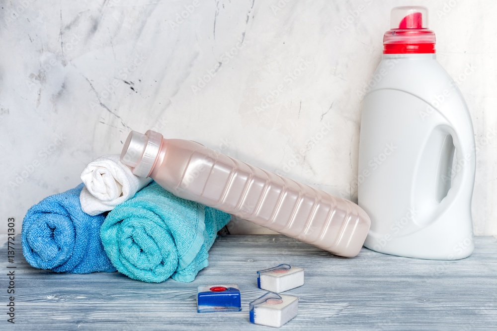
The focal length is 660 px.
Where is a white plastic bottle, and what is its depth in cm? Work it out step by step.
Position in the image: (415, 149)
Edge pixels: (405, 8), (423, 256)
Size in pixels = sqrt((423 - 405)**2 + (256 - 8)**2) = 249 px
Actual size ~ 28.5 cm
Depth = focal length * actual size / size in pixels = 660 * 28.5 / 249 = 75.5 cm
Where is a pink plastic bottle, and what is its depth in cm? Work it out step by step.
Position in the image: (248, 191)
Edge pixels: (124, 146), (365, 237)
Size in pixels = sqrt((365 - 124)**2 + (237 - 146)**2) = 258 px
Actual size ~ 28.1 cm
Depth = focal length * actual size / size in pixels = 660 * 28.1 / 258 = 71.9 cm
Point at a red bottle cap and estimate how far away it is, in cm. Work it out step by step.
Position in the image: (409, 32)
Edge pixels: (400, 53), (419, 6)
Size in pixels = sqrt((419 - 400)**2 + (53 - 6)**2) = 51 px
Actual size ~ 5.8 cm
Depth = focal length * actual size / size in pixels = 660 * 5.8 / 51 = 75.1 cm
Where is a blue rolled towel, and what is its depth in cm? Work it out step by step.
Position in the image: (161, 235)
Edge pixels: (102, 238), (228, 221)
Size in pixels = sqrt((228 - 102)**2 + (238 - 221)**2) = 127 px
Actual size ~ 13.3 cm
Depth = focal length * actual size / size in pixels = 660 * 13.3 / 127 = 69.1 cm
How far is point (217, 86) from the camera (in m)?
0.836
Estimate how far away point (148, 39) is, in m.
0.826
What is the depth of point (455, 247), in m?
0.758
